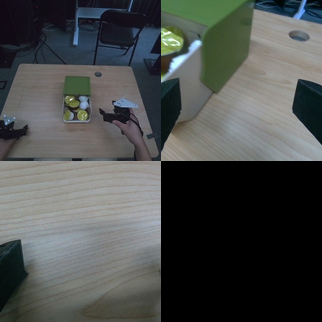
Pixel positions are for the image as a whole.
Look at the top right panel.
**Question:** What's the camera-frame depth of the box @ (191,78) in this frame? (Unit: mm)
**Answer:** 170 mm

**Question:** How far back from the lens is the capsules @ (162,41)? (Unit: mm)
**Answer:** 236 mm

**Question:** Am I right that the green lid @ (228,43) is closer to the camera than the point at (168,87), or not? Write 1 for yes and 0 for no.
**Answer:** 0

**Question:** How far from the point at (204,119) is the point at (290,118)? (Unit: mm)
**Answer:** 132 mm

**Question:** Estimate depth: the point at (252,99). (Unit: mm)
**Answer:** 253 mm

